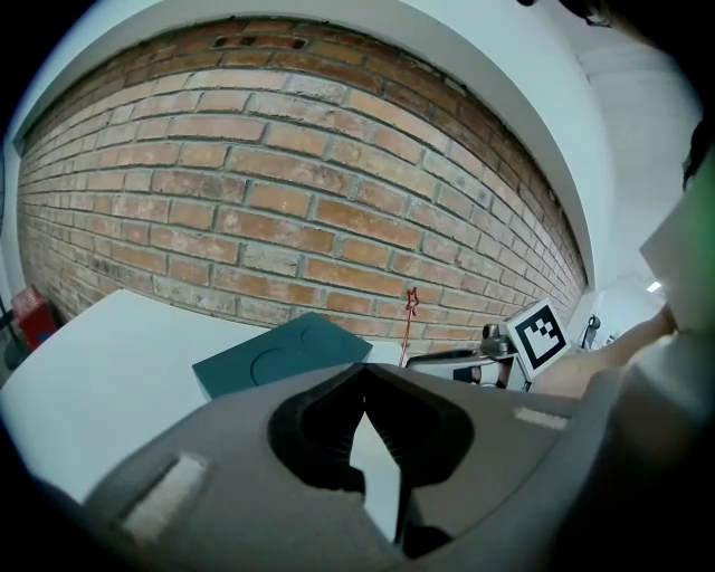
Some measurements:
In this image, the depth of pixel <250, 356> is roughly 7.6 inches.
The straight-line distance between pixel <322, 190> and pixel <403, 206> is 6.5 inches.
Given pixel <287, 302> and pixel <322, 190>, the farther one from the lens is pixel <287, 302>.
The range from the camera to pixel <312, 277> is 13.3 inches.
